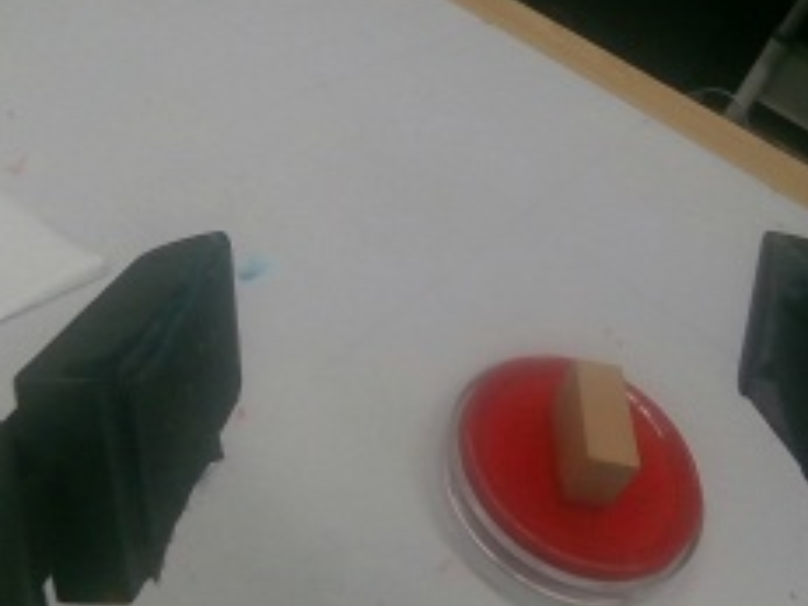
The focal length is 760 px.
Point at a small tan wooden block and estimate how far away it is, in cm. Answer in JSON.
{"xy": [589, 408], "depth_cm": 21.0}
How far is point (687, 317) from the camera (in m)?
0.31
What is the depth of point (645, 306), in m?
0.31
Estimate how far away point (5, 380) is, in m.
0.21
